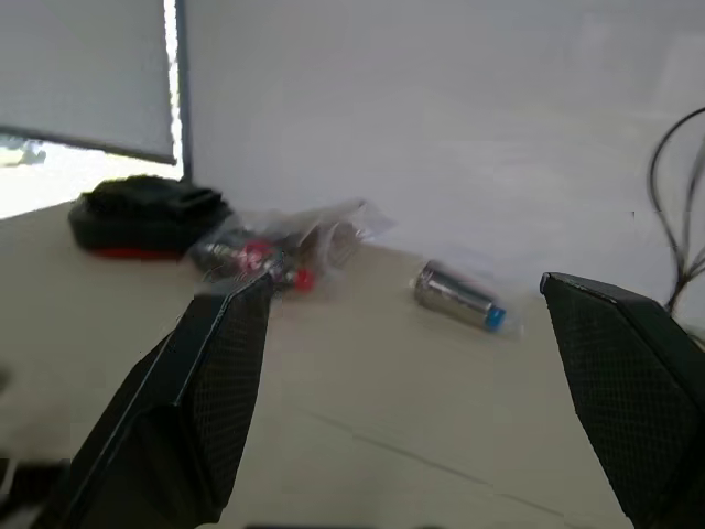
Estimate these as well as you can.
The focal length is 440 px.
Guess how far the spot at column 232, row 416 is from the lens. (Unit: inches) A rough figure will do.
3 in from the camera.
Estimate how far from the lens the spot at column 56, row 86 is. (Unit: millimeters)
Looks like 936 mm.
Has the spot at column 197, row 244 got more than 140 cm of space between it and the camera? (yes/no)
No
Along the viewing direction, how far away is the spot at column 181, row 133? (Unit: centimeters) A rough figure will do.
It's roughly 92 cm from the lens.
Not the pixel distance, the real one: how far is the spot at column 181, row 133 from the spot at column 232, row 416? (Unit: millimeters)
roughly 957 mm
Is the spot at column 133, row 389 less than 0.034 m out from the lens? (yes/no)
No
